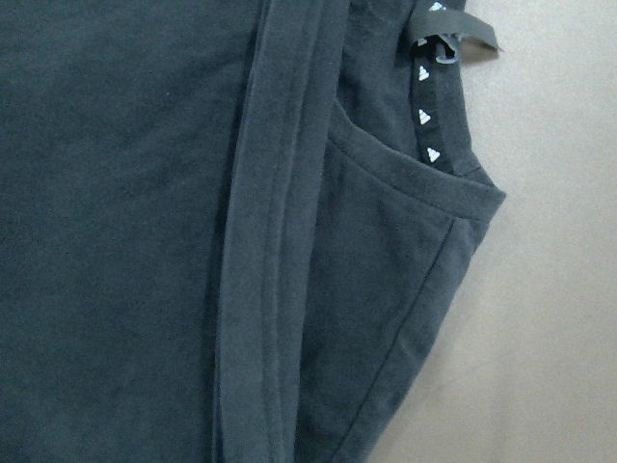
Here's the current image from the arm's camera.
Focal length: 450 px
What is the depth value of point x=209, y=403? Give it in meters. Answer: About 0.160 meters.
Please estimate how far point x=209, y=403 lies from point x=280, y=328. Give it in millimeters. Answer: About 36 millimeters.
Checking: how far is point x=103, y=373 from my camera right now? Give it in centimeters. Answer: About 15.7 centimeters.
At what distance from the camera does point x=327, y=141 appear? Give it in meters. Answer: About 0.190 meters.
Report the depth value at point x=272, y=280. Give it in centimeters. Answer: About 17.2 centimeters.
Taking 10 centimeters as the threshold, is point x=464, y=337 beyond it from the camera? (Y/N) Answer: Y.
